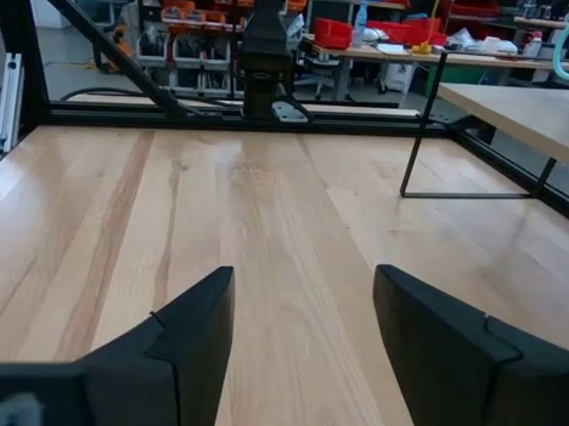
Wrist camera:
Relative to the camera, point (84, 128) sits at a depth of 24.2 inches.
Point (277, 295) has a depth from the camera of 13.0 inches.
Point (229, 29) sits 80.1 inches from the camera.
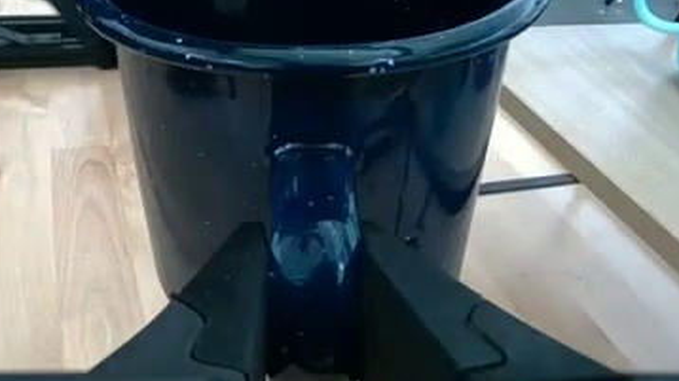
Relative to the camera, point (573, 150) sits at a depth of 12.1 inches.
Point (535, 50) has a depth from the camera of 15.2 inches.
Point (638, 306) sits 17.7 inches from the camera.
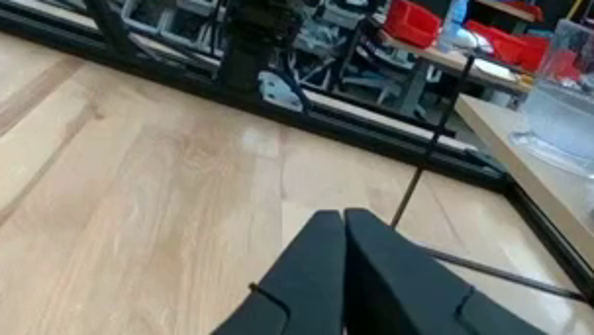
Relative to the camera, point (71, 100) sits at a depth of 23.6 inches.
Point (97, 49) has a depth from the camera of 28.2 inches.
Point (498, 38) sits 104.4 inches from the camera.
